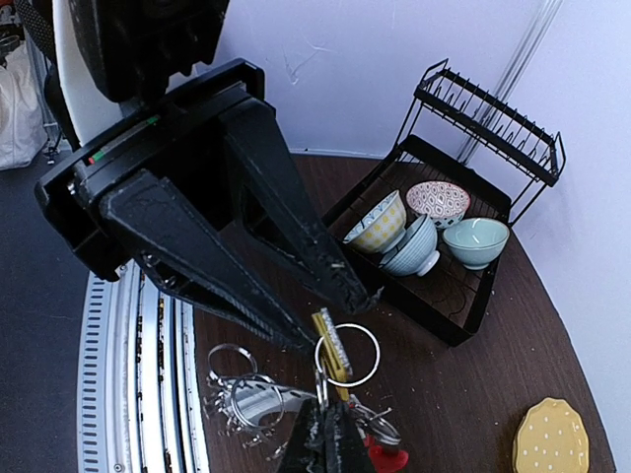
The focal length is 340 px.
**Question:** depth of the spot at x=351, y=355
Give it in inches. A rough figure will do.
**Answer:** around 17 inches

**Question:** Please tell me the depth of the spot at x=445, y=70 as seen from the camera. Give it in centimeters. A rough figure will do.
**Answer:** around 58 centimeters

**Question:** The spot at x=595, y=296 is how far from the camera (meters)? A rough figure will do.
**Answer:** around 0.50 meters

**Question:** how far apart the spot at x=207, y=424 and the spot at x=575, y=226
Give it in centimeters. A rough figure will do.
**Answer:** around 74 centimeters

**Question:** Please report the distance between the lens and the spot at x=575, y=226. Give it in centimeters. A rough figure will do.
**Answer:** around 56 centimeters

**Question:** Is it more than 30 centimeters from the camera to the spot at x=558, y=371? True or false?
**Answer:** true

